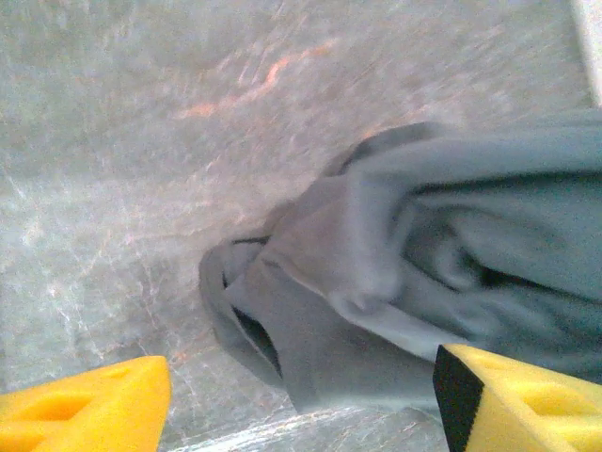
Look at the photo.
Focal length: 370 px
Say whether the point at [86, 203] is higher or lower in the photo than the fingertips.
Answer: Higher
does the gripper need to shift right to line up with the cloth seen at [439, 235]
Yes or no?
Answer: Yes
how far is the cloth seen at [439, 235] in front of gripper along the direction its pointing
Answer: ~0.09 m
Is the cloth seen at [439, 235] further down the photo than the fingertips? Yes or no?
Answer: No
